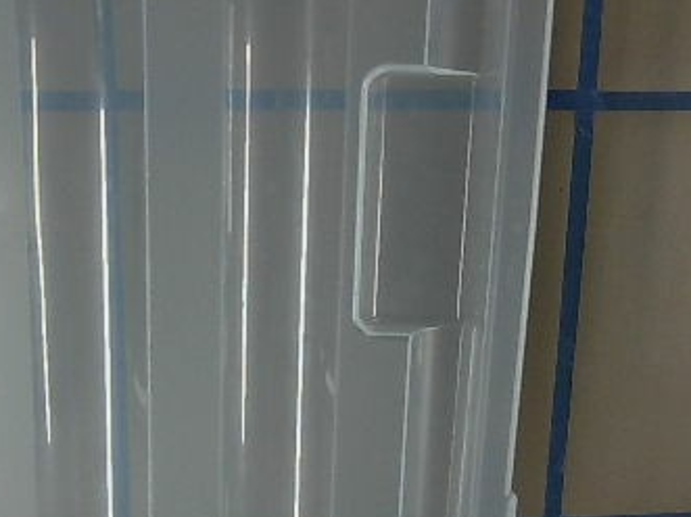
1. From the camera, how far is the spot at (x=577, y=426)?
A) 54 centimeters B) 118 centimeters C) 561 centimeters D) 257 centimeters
A)
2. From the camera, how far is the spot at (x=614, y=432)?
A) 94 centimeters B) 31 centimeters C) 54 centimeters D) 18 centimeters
C)
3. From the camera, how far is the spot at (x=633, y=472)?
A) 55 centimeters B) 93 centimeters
A)
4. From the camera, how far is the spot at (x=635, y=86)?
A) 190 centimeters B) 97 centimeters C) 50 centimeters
C)
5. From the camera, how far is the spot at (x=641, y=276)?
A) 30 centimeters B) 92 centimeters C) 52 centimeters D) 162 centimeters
C)
